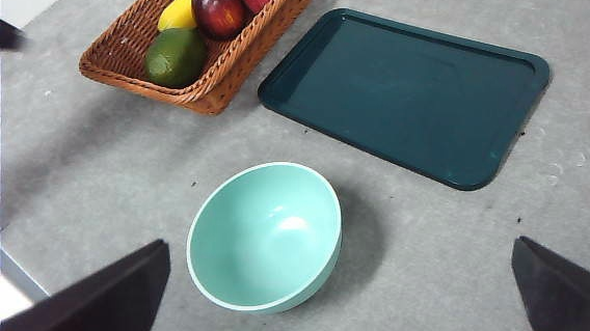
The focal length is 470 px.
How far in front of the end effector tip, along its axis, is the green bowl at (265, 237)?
9.5 in.
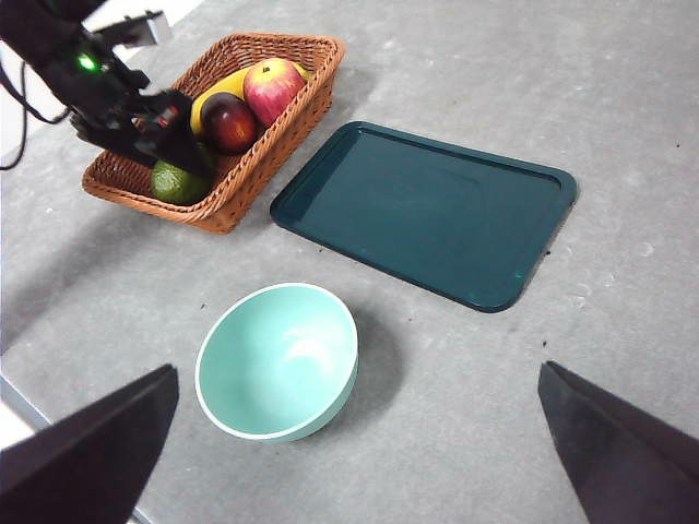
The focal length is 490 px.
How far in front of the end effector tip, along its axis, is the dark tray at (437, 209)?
13.7 in.
